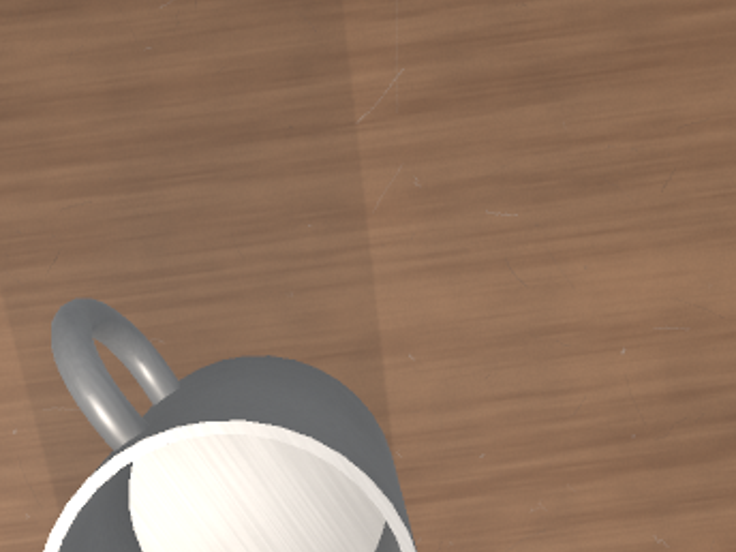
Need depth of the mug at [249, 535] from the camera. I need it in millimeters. The depth is 306 mm.
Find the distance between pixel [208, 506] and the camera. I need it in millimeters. I'd say 305 mm.
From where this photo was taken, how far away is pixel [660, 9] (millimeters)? 304 mm, roughly.
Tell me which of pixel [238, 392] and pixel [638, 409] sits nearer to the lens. pixel [238, 392]
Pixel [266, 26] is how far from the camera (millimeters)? Estimated at 299 mm.
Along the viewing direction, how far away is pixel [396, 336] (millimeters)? Somewhere near 308 mm.
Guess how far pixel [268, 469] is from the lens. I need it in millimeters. Pixel [268, 469] sits about 305 mm away.
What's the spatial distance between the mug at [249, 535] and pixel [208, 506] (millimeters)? Roughly 16 mm.
